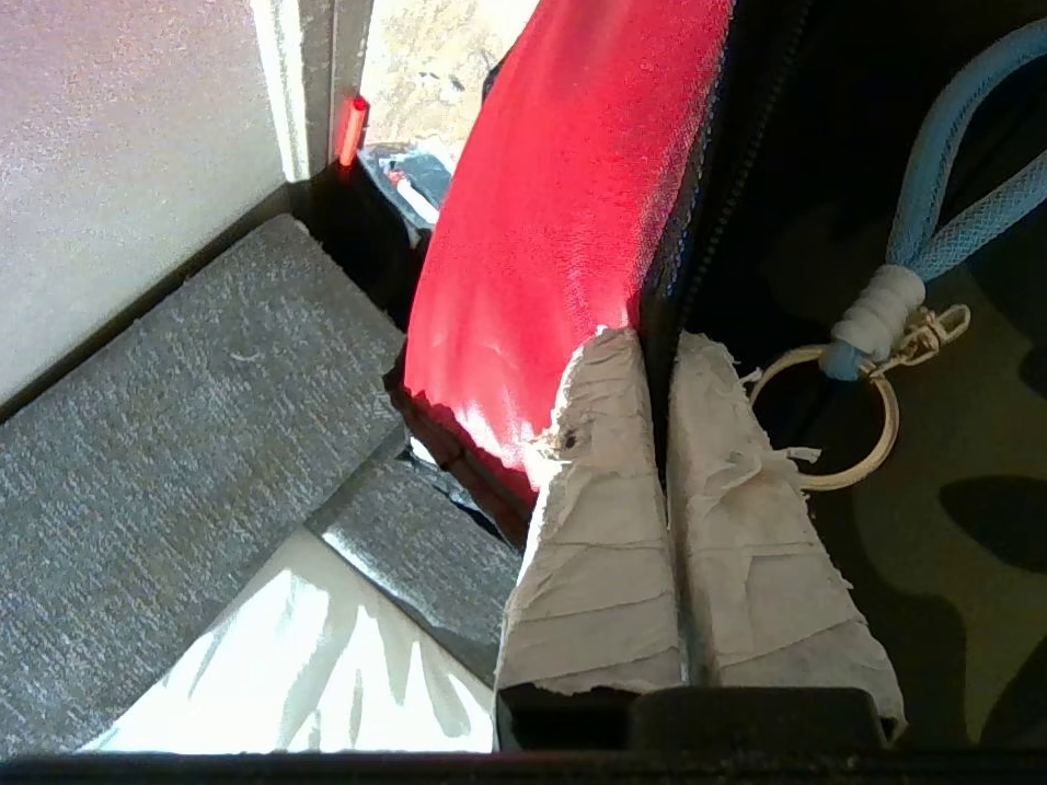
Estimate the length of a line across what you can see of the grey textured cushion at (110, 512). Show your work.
Physical span ≈ 26.2 cm
Edge pixels: (28, 406), (201, 629)
Span in pixels = √((201 - 28)² + (629 - 406)²) = 282 px
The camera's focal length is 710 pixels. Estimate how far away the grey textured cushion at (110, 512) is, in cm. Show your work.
Depth = focal length · physical span / span in pixels = 710 · 26.2 / 282 = 66.0 cm
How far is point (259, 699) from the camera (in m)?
0.74
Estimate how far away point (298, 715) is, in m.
0.75
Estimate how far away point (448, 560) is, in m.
0.81
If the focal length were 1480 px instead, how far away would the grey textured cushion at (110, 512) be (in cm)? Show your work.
Depth = focal length · physical span / span in pixels = 1480 · 26.2 / 282 = 137.5 cm
